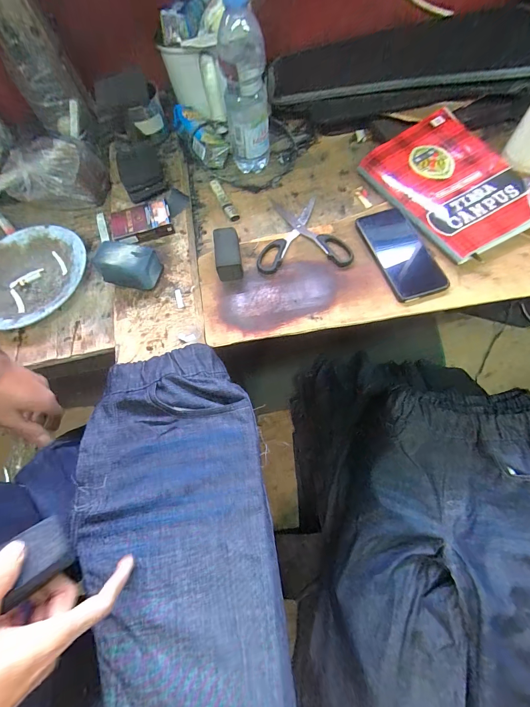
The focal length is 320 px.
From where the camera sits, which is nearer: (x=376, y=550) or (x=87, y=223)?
(x=87, y=223)

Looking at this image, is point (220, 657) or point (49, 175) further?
point (49, 175)

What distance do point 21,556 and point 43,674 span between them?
0.087 meters

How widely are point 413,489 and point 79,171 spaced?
2.670 ft

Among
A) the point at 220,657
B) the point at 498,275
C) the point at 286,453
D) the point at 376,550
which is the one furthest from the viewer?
the point at 286,453

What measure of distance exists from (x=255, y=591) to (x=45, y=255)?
0.584 metres

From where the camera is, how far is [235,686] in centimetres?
29.1

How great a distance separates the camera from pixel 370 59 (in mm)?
694

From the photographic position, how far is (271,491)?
1.093 meters

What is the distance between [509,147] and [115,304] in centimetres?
67.9

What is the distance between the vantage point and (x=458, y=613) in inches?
21.73

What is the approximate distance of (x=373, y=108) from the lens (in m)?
0.572

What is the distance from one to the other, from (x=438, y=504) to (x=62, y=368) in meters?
0.699

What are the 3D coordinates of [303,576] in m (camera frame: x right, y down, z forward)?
(0.110, 0.633, 0.910)

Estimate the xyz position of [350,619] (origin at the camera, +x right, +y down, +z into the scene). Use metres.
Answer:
(0.167, 0.522, 0.628)

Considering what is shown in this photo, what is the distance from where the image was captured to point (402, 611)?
0.589m

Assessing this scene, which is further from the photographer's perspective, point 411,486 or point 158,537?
point 411,486

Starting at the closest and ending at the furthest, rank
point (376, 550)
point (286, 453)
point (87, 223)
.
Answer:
point (87, 223), point (376, 550), point (286, 453)

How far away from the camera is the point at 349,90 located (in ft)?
1.839

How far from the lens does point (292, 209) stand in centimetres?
54.9

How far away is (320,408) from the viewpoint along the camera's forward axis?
3.603ft

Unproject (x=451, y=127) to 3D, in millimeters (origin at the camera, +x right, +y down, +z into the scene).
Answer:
(316, -381, 542)

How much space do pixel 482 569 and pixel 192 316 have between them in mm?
648
